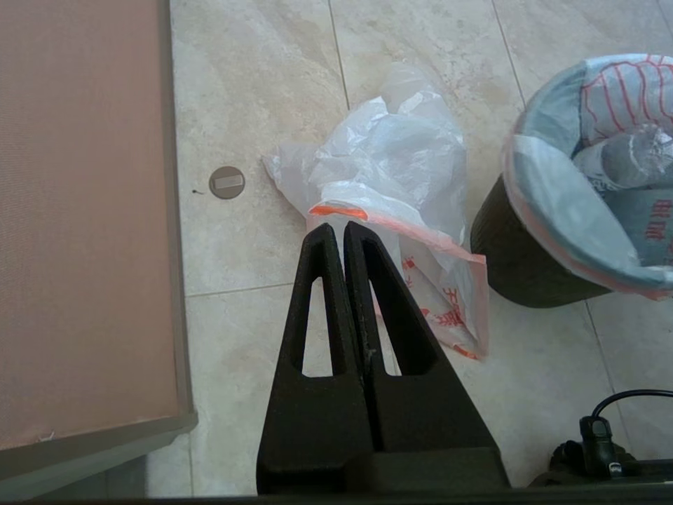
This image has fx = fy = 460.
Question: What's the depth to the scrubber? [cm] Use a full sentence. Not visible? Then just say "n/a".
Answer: n/a

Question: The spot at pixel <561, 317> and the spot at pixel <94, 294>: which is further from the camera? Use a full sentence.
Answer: For the spot at pixel <561, 317> versus the spot at pixel <94, 294>, the deeper object is the spot at pixel <561, 317>.

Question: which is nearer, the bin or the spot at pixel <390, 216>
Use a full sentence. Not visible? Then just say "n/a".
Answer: The bin and the spot at pixel <390, 216> differ in depth, and the closer of them is the spot at pixel <390, 216>.

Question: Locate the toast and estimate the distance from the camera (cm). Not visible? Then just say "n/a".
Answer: n/a

